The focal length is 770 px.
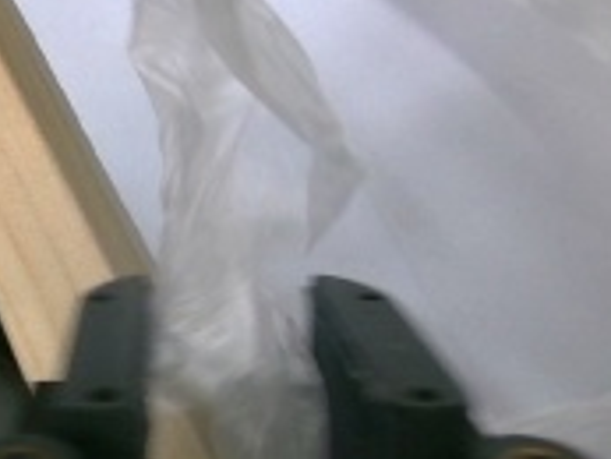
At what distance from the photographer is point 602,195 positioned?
0.14 metres

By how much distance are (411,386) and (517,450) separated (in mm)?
11

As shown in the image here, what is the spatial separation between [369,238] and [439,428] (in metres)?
0.06

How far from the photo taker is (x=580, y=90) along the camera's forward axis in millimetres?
155

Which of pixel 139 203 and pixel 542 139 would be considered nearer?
pixel 139 203

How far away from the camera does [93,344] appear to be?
3.27 inches

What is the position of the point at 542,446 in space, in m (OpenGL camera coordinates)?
(0.022, -0.021, -0.076)

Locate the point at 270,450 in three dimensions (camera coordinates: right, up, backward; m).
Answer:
(-0.004, -0.027, -0.094)

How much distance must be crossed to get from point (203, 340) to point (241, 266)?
0.01 meters

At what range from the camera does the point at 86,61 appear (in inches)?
5.58

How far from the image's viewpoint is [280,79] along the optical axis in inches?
5.41

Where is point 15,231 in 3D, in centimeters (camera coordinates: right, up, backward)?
(-5.6, 0.0, -14.2)

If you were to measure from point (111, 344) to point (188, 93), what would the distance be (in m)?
0.06

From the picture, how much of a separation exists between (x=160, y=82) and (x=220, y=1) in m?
0.02

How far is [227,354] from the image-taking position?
0.324ft

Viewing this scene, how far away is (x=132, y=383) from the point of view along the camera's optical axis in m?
0.08

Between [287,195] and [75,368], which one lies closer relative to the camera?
[75,368]

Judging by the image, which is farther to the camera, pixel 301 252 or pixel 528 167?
pixel 528 167

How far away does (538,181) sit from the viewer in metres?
0.15

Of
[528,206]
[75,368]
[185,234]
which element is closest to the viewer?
[75,368]

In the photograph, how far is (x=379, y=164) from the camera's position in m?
0.14

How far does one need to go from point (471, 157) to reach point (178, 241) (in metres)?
0.06

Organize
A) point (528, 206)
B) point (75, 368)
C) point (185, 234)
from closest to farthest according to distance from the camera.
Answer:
point (75, 368)
point (185, 234)
point (528, 206)
